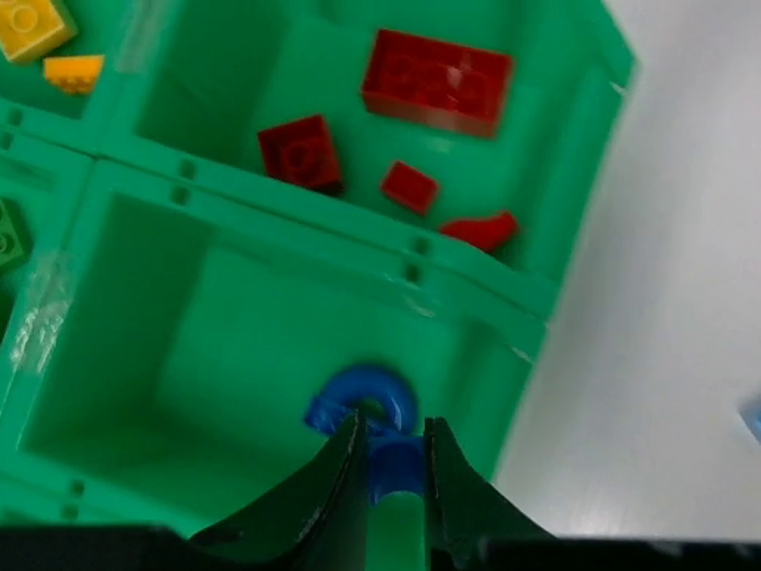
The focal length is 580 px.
The way the small blue plastic brick at pixel (388, 469) must go, vertically in the frame, to land at the red square plate at pixel (301, 152) is up.
The small blue plastic brick at pixel (388, 469) reaches the red curved wedge at pixel (480, 232) after moving, by the camera's directions, 3 centimeters right, 8 centimeters up and 12 centimeters forward.
To get the tiny red plate at pixel (409, 186) to the position of the large red rectangular brick at pixel (438, 81), move it in camera terms 1 centimeter right, 4 centimeters up and 1 centimeter back.
Left/right direction to push the red square plate at pixel (301, 152) to the large red rectangular brick at pixel (438, 81): right.
Pushing the small blue plastic brick at pixel (388, 469) to the red square plate at pixel (301, 152) moves it, in depth from the camera, farther
